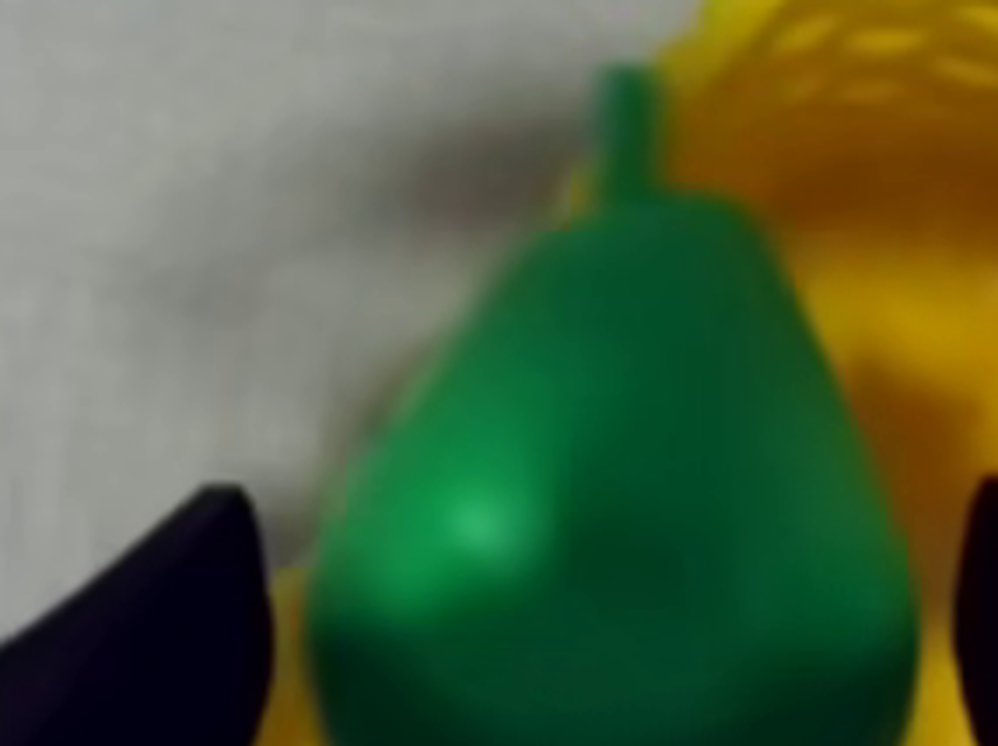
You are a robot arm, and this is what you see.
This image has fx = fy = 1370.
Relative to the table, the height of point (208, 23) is 0.0cm.
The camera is 26.6cm above the table.
